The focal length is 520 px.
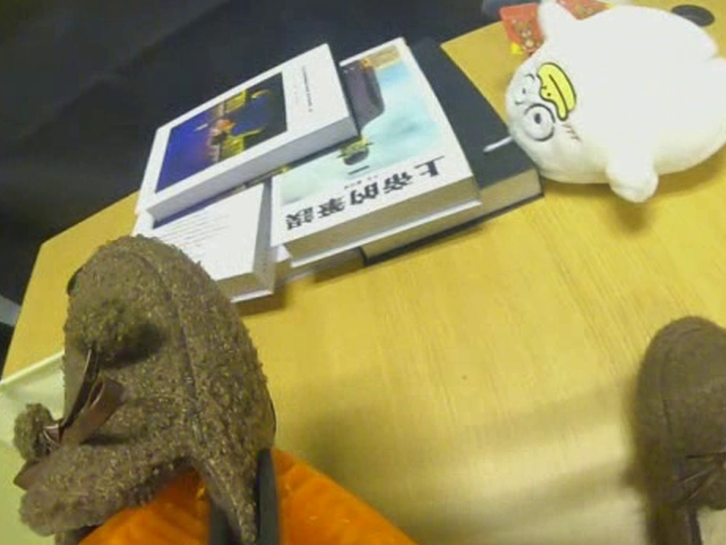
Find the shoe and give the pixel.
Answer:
(720, 473)

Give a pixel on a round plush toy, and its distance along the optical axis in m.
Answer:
[625,97], 0.313 m

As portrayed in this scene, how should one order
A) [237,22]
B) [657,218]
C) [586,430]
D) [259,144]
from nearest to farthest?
[586,430] < [657,218] < [259,144] < [237,22]

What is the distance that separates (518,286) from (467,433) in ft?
0.411

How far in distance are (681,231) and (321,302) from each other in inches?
11.84

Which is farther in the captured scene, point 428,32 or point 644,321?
point 428,32

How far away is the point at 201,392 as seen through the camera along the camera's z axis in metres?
0.125

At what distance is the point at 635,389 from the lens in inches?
11.63

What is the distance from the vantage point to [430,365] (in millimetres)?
366

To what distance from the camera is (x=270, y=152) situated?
0.442 metres

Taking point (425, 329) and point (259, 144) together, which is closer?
point (425, 329)

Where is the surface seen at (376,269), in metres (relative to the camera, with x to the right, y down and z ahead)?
(0.012, -0.003, 0.432)

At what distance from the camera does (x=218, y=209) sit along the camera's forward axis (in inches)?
18.07

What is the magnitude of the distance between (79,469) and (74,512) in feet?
0.046

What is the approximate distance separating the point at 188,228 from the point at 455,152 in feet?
0.831

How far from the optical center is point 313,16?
0.617 metres

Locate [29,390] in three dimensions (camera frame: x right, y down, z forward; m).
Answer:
(-0.213, 0.093, 0.280)

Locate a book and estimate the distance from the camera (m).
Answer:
(381,180), 0.396 m

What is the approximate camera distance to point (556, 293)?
0.357 meters

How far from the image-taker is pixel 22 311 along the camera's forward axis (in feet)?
2.111
